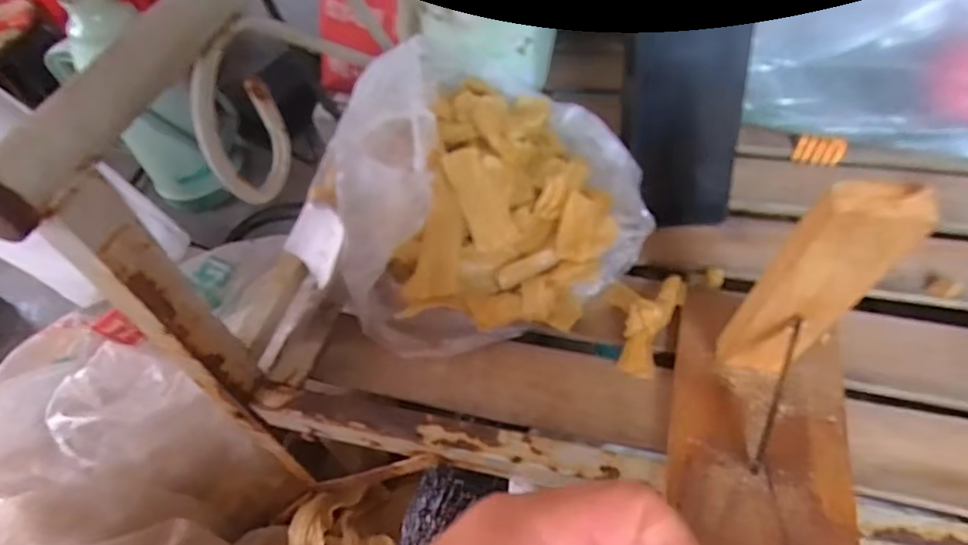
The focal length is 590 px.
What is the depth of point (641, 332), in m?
0.395
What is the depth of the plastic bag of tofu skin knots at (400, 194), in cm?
46.8
